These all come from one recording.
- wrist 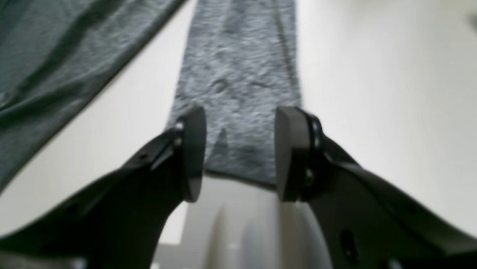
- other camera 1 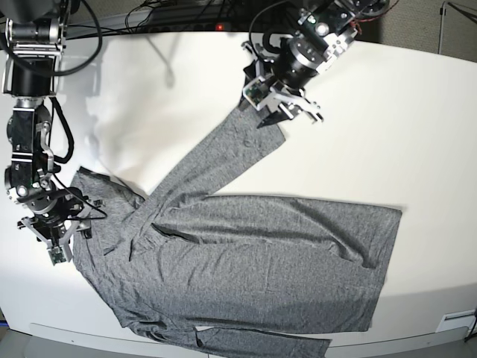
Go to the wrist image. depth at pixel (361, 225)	6.2 centimetres
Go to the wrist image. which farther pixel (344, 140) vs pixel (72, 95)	Pixel (72, 95)
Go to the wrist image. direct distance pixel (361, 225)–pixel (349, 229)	0.7 centimetres
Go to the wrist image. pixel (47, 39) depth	25.8 centimetres
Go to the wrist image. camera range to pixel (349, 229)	6.8 centimetres
